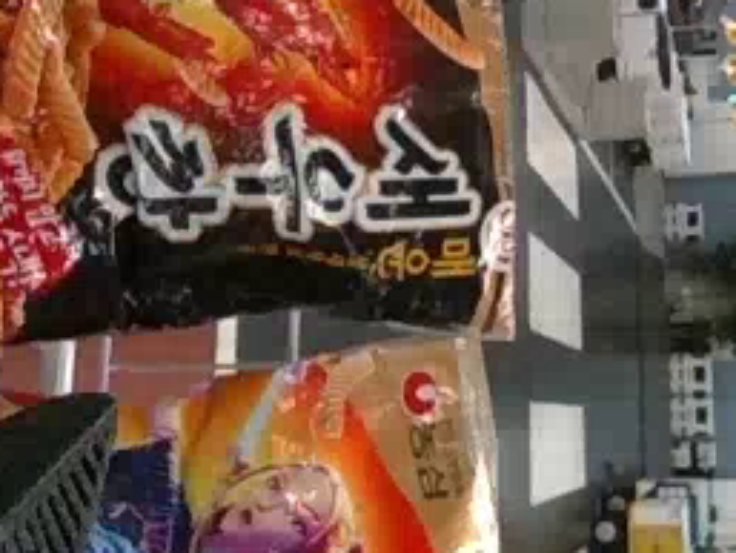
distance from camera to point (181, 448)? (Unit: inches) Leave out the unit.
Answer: 14.4
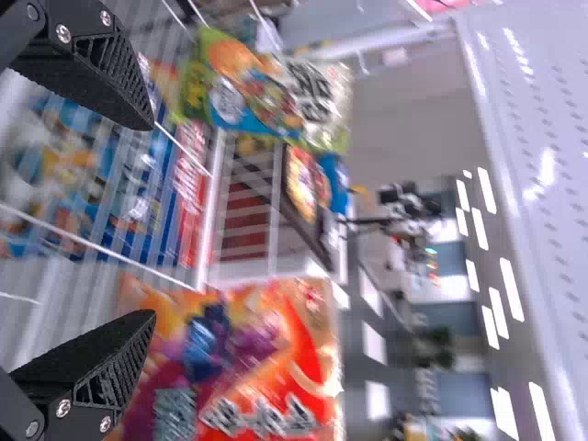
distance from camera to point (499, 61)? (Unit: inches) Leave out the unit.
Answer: 16.1
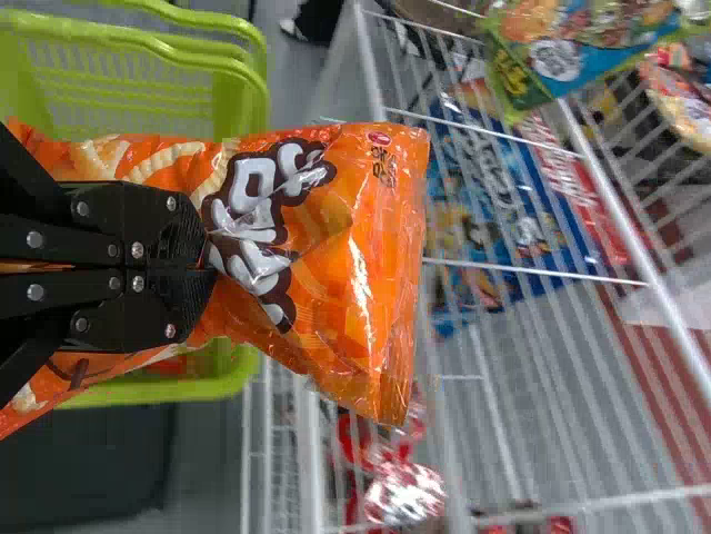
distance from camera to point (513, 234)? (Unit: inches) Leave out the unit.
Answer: 17.8
